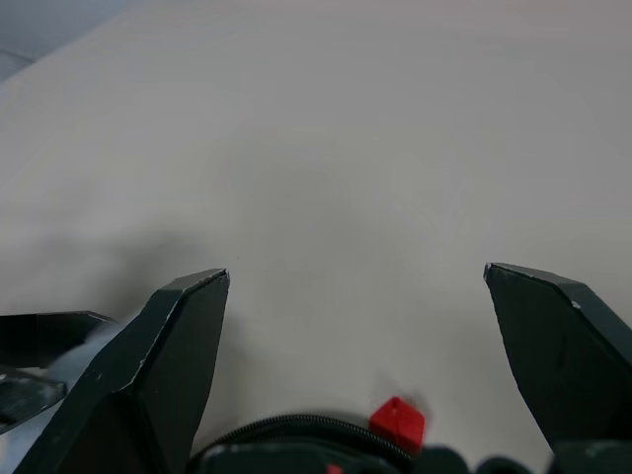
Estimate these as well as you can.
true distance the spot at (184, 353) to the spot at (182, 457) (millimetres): 19
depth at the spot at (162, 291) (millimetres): 77
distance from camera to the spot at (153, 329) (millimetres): 67
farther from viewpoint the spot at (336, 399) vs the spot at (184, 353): spot at (336, 399)
